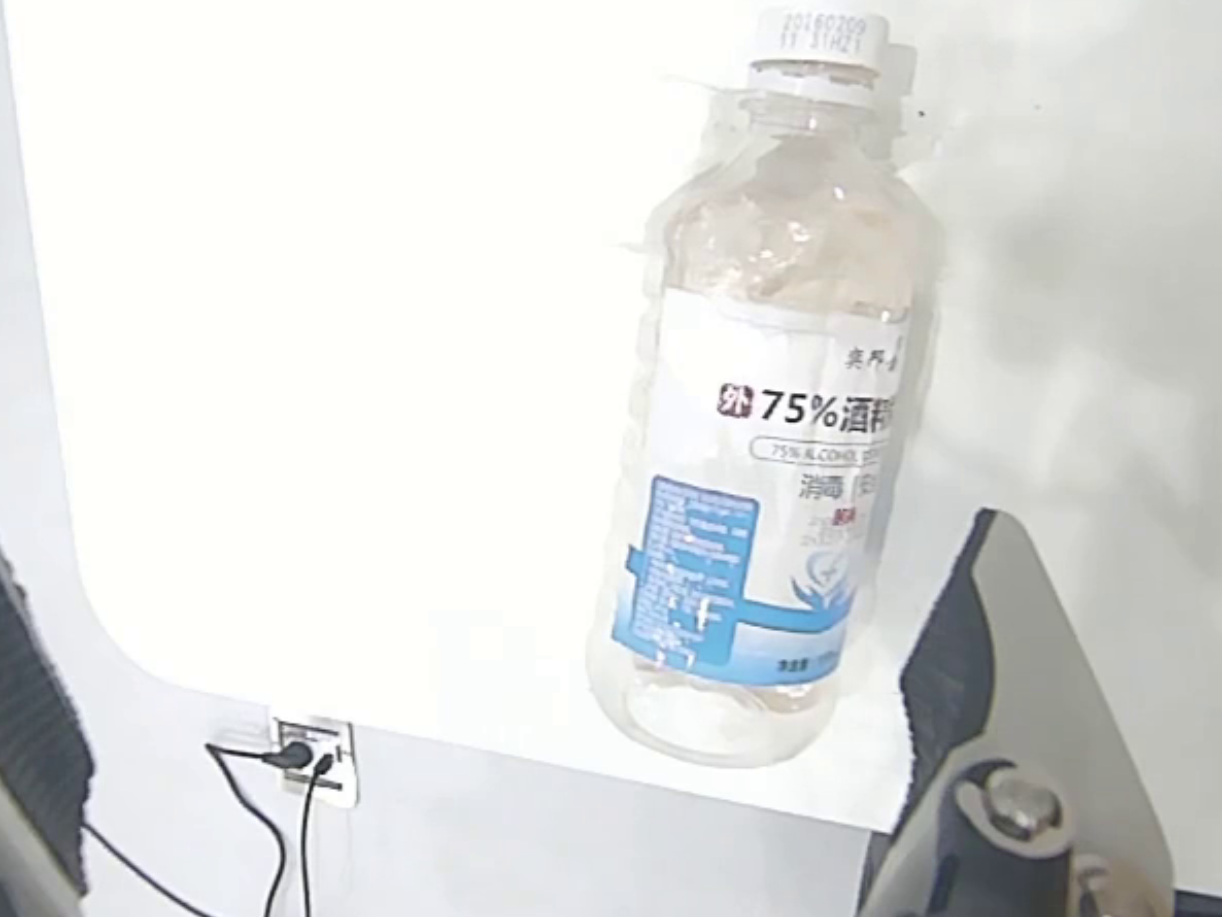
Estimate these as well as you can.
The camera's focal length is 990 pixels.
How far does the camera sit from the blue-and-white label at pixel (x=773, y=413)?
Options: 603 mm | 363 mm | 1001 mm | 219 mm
219 mm

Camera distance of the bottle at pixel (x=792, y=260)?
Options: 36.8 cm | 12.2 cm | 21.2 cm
21.2 cm

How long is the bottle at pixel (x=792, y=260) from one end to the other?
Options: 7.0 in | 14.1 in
7.0 in

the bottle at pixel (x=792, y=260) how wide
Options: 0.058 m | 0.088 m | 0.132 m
0.058 m

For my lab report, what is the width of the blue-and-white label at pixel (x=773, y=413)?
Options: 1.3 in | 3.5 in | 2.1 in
2.1 in

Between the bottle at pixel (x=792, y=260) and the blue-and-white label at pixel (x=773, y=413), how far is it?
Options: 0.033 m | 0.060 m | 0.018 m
0.033 m

